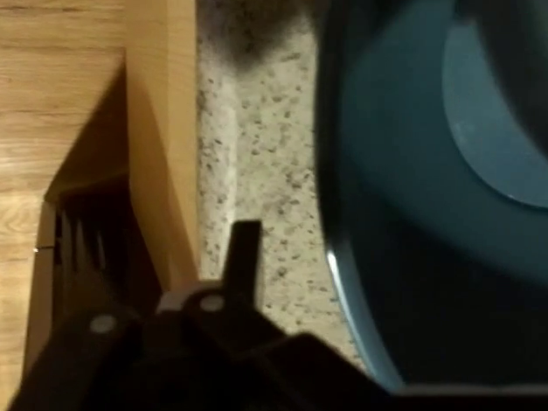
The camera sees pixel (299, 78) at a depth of 10.0 inches.
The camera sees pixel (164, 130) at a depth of 23.9 inches.
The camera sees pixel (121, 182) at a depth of 42.9 inches.
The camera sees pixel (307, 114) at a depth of 10.2 inches.
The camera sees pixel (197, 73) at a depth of 10.0 inches.
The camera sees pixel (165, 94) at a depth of 22.9 inches.
